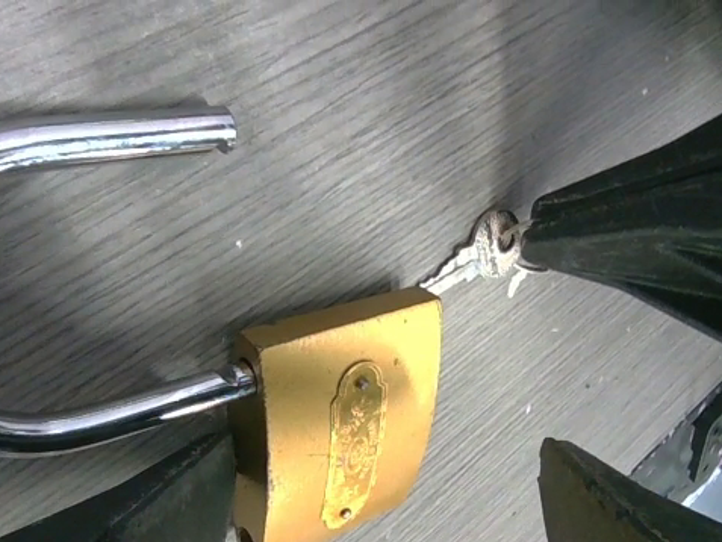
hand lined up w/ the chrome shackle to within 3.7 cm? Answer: Nope.
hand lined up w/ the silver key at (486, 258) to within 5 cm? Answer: Yep.
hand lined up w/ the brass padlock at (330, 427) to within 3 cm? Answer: Yep.
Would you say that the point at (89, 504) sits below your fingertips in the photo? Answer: Yep.
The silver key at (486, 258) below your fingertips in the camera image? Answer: Nope.
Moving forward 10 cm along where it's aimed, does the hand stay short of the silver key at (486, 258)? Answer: Nope.
